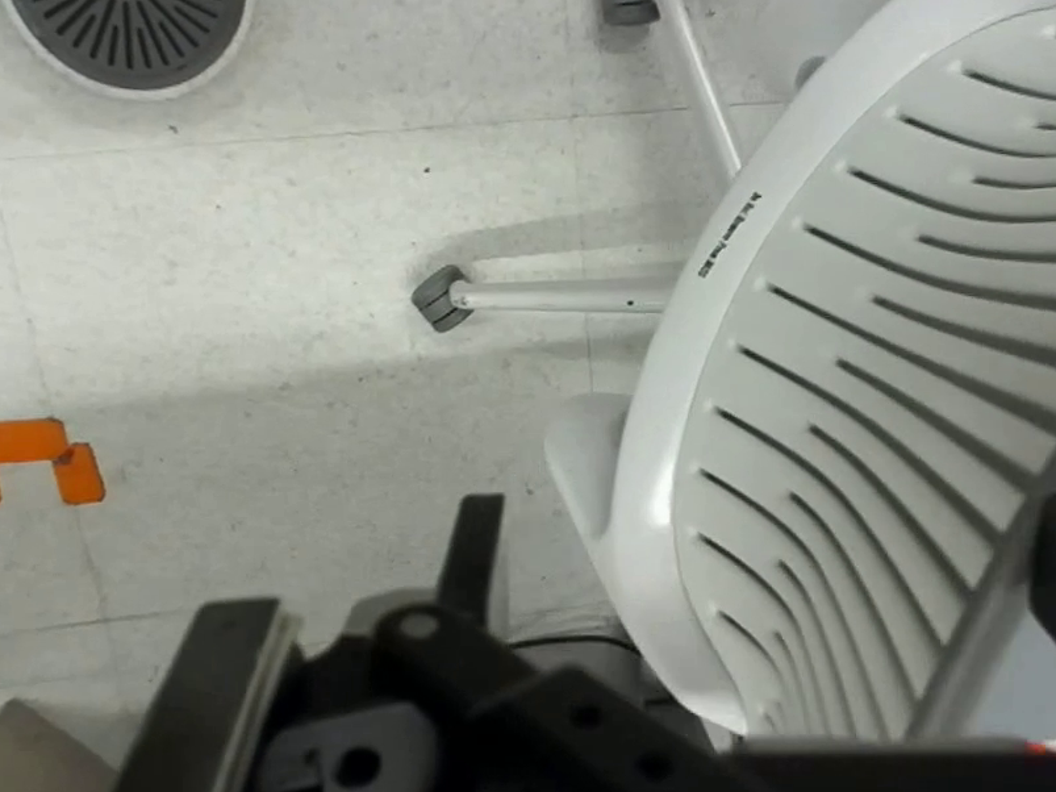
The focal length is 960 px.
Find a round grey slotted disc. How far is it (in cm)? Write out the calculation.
Pixel: (132, 9)
Opposite edges: (15, 27), (250, 27)
Size in pixels = 250 - 15 = 235 px
Actual size ~ 22.4 cm
Depth = focal length * actual size / size in pixels = 960 * 22.4 / 235 = 91.5 cm
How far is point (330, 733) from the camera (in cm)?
10.2
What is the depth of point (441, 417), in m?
1.15
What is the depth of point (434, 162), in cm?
106.1
